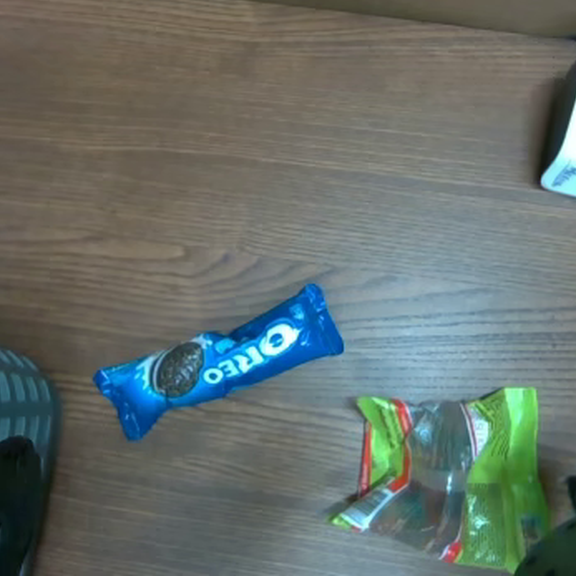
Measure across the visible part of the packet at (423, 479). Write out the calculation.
Real size ≈ 14.0 cm
Edge pixels: (361, 479), (536, 479)
Size in the image = 536 − 361 = 175 px
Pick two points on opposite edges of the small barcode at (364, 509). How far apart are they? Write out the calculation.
Real size ≈ 3.8 cm
Edge pixels: (350, 524), (387, 488)
Size in the image = √((387 − 350)² + (524 − 488)²) = 52 px
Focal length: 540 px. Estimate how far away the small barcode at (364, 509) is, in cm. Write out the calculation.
Depth = focal length × real size ÷ size in the image = 540 × 3.8 ÷ 52 = 39.5 cm
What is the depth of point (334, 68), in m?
0.51
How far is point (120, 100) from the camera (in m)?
0.50
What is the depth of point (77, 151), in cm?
49.0
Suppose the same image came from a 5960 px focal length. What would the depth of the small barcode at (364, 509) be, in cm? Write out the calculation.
Depth = focal length × real size ÷ size in the image = 5960 × 3.8 ÷ 52 = 435.5 cm
